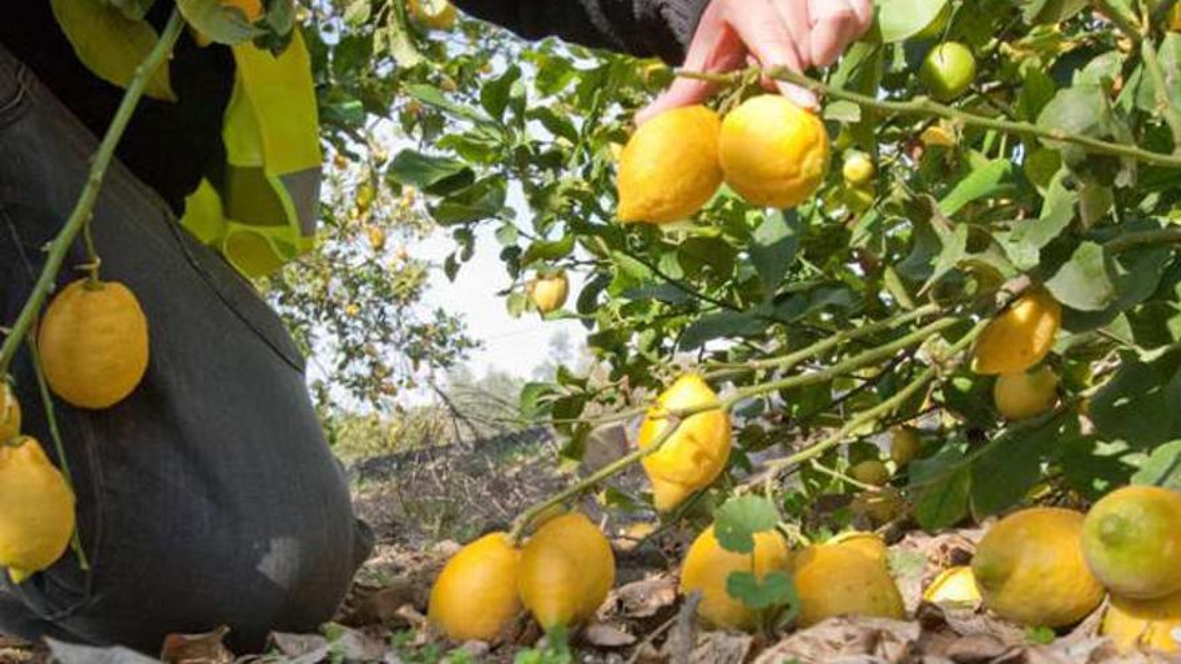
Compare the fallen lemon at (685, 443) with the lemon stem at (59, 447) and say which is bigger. the lemon stem
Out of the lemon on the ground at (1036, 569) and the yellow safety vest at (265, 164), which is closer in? the lemon on the ground
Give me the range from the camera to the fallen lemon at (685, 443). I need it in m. approx. 1.27 m
